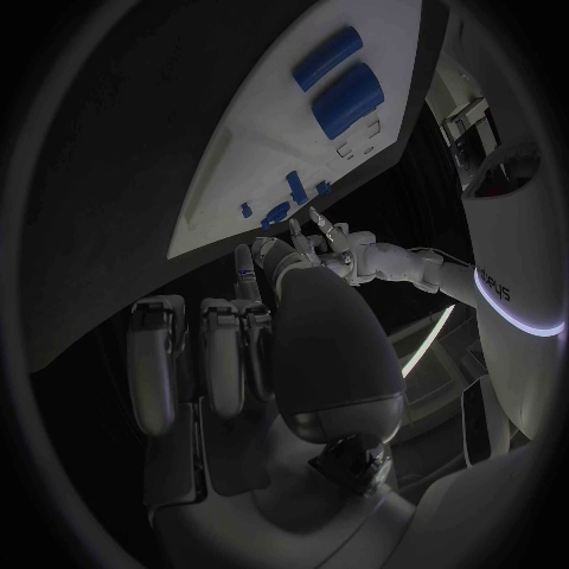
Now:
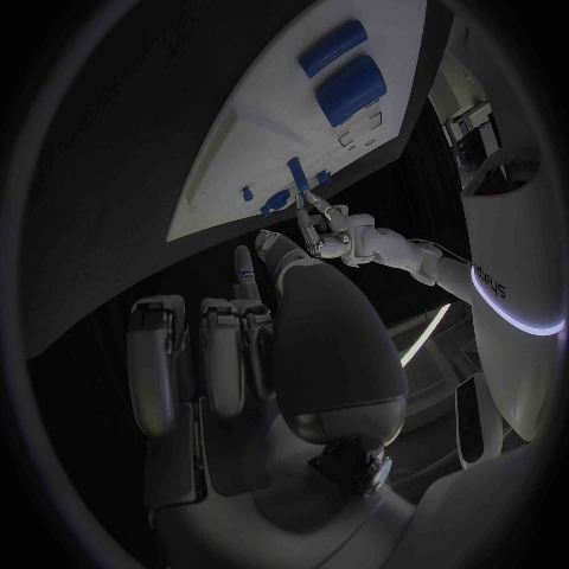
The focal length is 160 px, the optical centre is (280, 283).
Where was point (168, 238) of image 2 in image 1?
[169, 256]
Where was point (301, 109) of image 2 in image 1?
[298, 123]
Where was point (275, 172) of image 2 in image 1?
[274, 186]
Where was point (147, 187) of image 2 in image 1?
[145, 209]
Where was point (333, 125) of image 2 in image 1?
[331, 137]
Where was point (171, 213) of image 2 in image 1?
[170, 232]
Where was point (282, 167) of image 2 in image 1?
[281, 182]
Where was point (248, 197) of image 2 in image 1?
[247, 213]
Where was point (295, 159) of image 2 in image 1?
[294, 173]
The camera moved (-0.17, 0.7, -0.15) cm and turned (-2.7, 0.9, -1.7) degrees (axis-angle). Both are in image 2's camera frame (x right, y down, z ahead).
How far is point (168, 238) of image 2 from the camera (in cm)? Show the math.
Match in image 1: (169, 256)
Lens distortion: too large to triangulate
Estimated depth ≈ 21.6 cm
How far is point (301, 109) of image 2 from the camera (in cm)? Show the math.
Match in image 1: (298, 123)
Lens distortion: too large to triangulate
Estimated depth ≈ 12.1 cm
